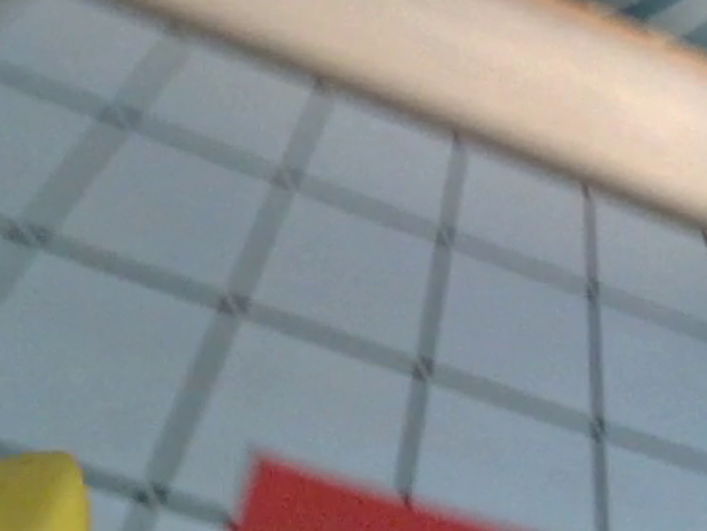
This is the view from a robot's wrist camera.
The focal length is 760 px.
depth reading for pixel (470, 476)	36 cm
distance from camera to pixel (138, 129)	44 cm
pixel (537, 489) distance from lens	36 cm
